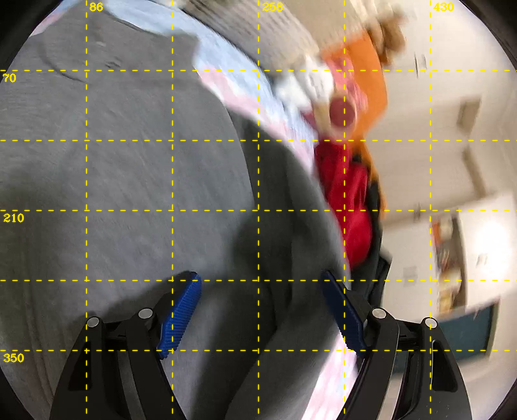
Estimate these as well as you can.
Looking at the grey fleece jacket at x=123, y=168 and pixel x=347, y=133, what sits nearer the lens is the grey fleece jacket at x=123, y=168.
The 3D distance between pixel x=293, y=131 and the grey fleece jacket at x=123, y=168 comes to forty-one centimetres.
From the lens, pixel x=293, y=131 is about forty-two centimetres away.
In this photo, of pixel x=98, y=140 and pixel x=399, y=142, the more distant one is pixel x=399, y=142.
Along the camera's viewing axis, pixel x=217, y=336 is eleven centimetres out.
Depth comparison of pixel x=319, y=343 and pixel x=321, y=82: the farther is pixel x=321, y=82.
